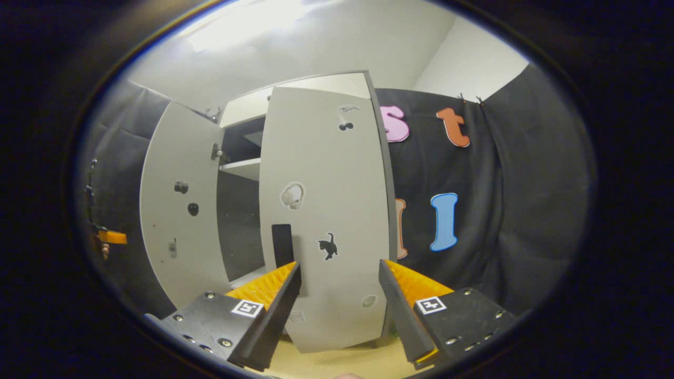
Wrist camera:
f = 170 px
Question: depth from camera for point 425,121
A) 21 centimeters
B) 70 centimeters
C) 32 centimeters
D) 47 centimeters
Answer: B

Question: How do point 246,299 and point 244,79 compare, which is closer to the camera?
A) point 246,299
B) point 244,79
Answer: A

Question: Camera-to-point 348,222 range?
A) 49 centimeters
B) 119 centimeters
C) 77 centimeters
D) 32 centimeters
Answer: D

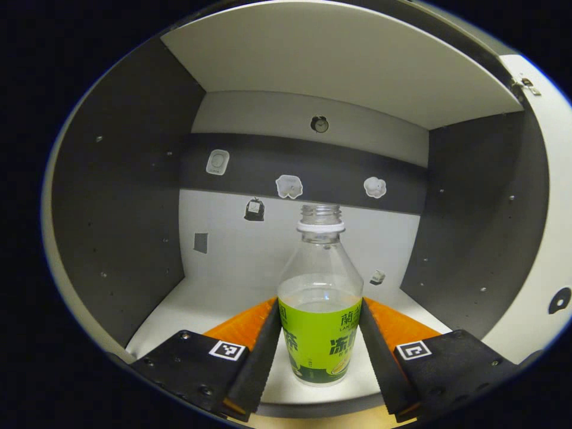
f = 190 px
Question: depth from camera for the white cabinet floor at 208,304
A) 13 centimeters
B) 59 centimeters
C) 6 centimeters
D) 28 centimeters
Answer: D

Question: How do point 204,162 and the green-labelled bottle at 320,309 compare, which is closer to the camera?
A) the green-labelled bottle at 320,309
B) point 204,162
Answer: A

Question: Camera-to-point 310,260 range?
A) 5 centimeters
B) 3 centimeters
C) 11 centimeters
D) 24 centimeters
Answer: C

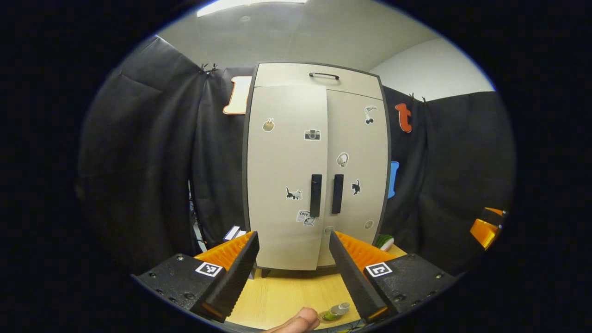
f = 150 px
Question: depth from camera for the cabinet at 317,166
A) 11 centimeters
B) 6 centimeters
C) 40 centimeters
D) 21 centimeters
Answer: C

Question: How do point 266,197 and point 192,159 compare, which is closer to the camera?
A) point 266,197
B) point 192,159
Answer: A

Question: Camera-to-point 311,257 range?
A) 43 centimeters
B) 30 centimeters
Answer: A

